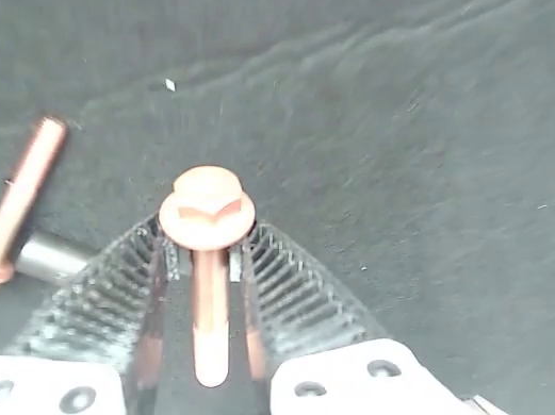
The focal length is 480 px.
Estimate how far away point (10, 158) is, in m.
0.190
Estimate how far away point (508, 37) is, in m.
0.205
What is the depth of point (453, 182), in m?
0.221
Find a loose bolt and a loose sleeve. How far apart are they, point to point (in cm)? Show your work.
Loose bolt: pixel (10, 208), depth ≈ 18.5 cm
Loose sleeve: pixel (55, 253), depth ≈ 19.8 cm
Gap across the image ≈ 2.4 cm
Depth gap = 19.8 - 18.5 = 1.3 cm
Total distance = √(gap across the image² + depth gap²) = √(2.4² + 1.3²) = 2.7 cm
